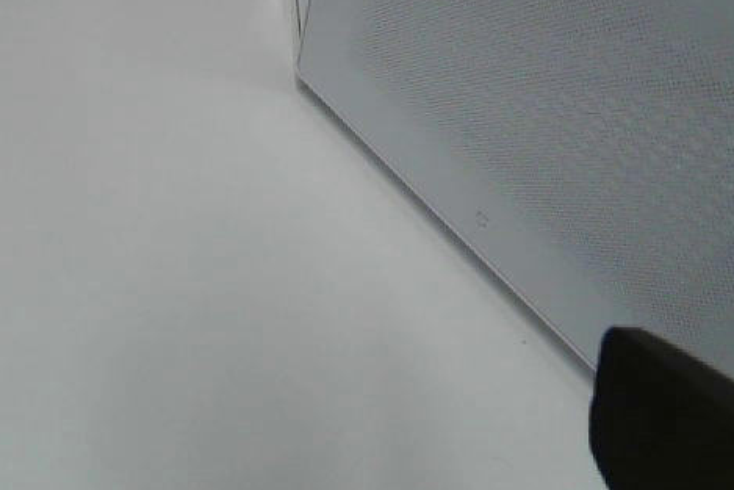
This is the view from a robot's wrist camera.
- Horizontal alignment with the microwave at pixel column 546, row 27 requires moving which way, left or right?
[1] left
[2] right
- 2
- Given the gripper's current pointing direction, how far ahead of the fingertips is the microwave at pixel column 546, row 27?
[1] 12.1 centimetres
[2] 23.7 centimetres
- 2
